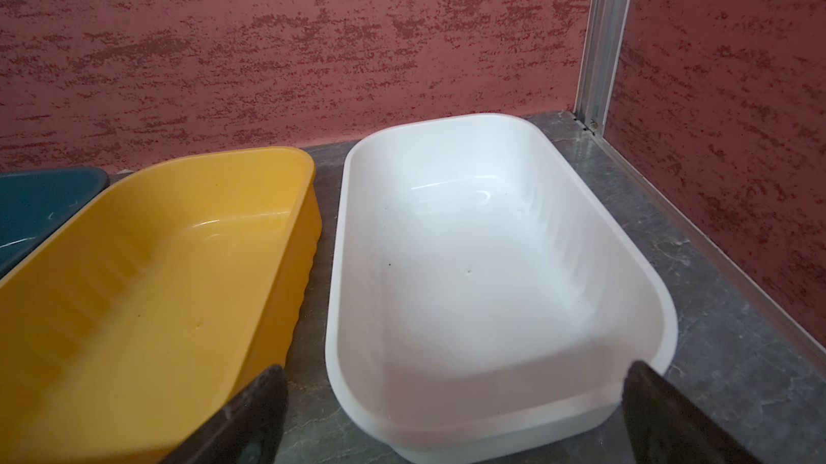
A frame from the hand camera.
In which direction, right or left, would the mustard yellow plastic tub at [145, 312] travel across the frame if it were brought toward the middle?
right
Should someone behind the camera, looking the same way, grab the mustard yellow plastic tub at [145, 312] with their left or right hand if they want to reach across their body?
right
